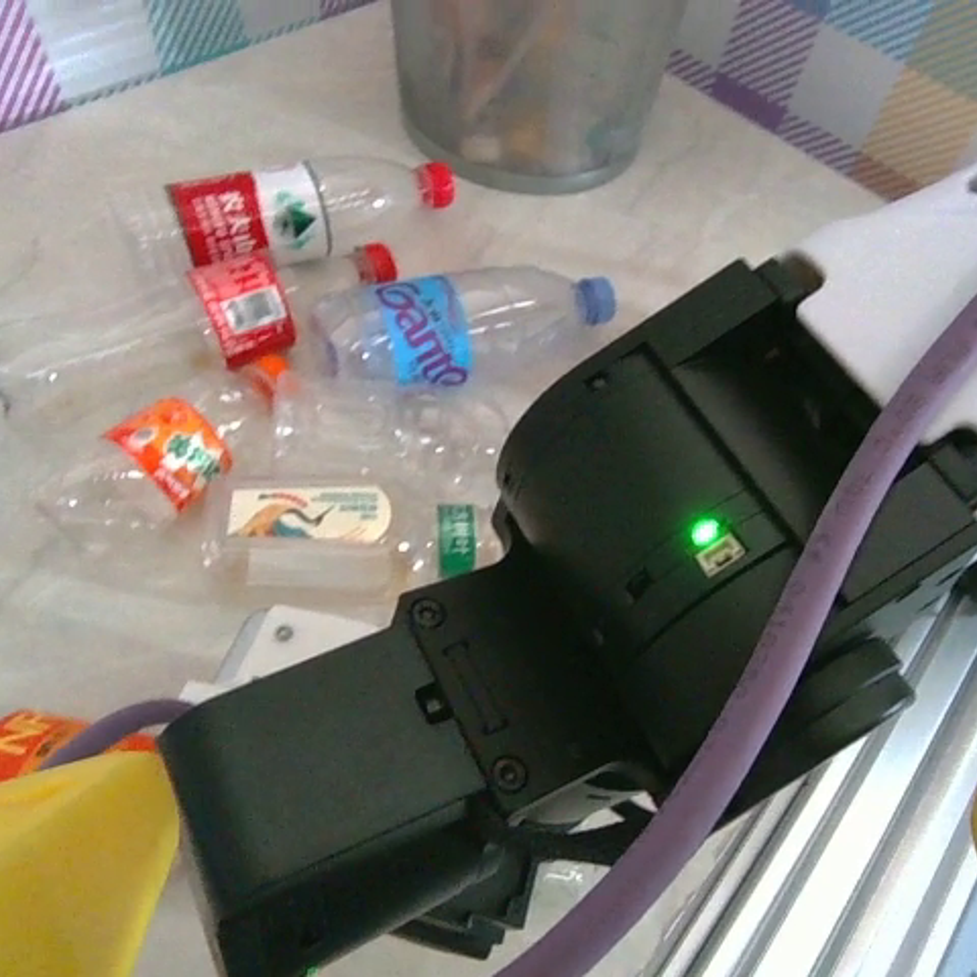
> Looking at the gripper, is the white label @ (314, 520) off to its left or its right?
Going by the photo, left.
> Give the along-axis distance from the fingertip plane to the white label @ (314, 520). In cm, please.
About 27.7 cm along the axis.
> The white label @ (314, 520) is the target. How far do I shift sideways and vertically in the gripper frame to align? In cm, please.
Move 12.3 cm left and 11.2 cm down.
